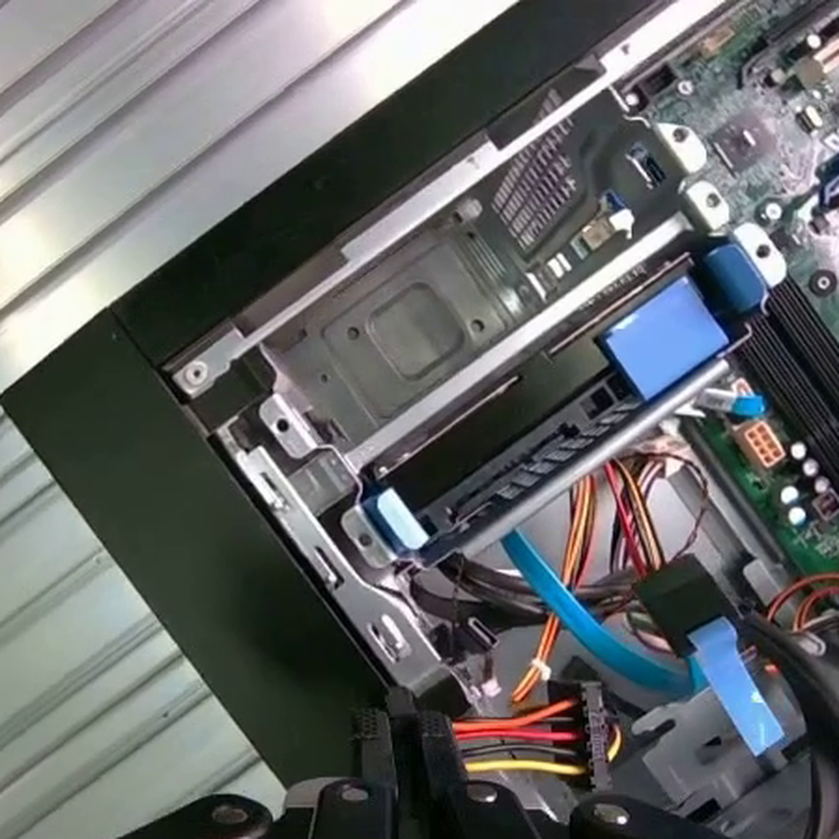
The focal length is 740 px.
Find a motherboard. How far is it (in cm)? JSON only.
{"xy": [821, 103], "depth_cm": 32.2}
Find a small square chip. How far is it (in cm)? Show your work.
Location: (742, 141)
Opposite edges: (722, 156), (767, 126)
Size in pixels = √((767 - 722)² + (156 - 126)²) = 54 px
True size ≈ 2.4 cm
Distance from the camera = focal length · true size / size in pixels = 740 · 2.4 / 54 = 32.9 cm
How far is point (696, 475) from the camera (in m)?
0.338
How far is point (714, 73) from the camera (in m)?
0.322
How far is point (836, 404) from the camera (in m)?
0.322
